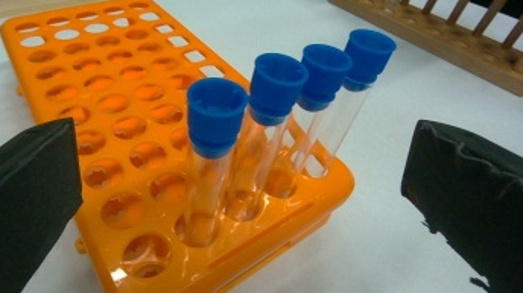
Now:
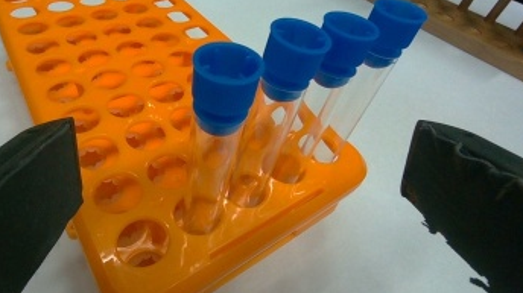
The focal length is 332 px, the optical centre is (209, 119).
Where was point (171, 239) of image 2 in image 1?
[172, 251]
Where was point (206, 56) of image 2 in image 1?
[197, 92]
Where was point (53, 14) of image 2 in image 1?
[61, 42]
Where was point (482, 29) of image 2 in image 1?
[470, 43]
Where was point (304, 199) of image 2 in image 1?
[296, 212]
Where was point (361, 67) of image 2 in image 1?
[340, 92]
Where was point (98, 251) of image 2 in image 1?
[105, 264]
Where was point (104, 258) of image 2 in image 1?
[111, 271]
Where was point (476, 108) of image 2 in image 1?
[465, 120]
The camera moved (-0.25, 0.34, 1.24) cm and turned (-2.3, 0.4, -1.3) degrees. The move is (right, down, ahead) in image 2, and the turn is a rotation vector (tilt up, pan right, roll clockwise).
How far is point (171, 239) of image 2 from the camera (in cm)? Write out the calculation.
In image 1: (172, 251)
Lens distortion: small
With the camera's turn undone = (172, 251) rotated by (2.3, -0.4, 1.3) degrees = (167, 235)
Disparity in x = 167 − 171 = -4 px, too small to triangulate
Depth by eye ≈ 11.7 cm
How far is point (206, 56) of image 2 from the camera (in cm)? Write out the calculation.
In image 1: (197, 92)
Lens distortion: small
With the camera's turn undone = (197, 92) rotated by (2.3, -0.4, 1.3) degrees = (195, 78)
Disparity in y = 78 − 56 = 22 px
Pixels from centre = 78 − 119 = -41 px
Depth = (focal length × move down − pixels from centre × move ahead) ÷ disparity = (332 × 0.34 − (-41) × 1.24) ÷ 22 = (112.88 − (-50.84)) ÷ 22 = 163.72 ÷ 22 = 7.4 cm
